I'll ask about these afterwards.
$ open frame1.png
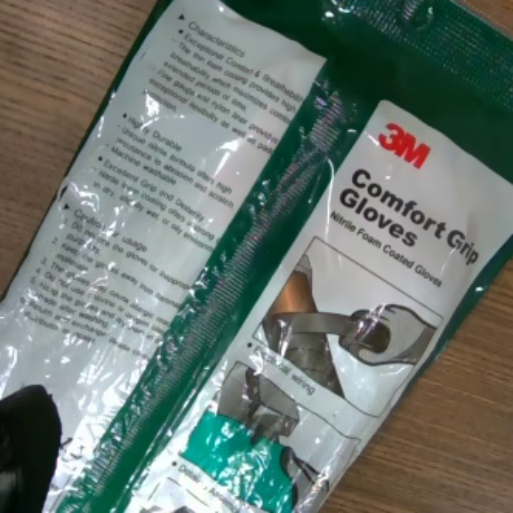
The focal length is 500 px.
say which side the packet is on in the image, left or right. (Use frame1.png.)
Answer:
right
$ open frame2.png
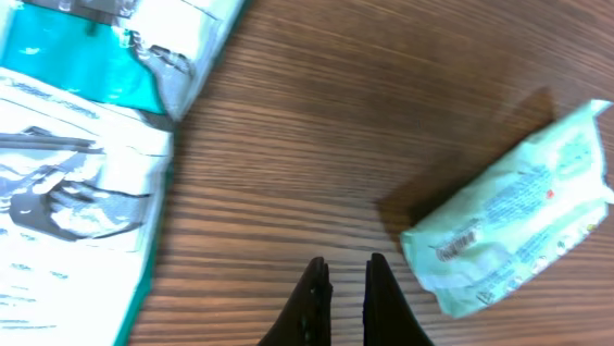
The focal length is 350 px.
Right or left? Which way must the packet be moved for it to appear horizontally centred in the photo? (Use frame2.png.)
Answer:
left
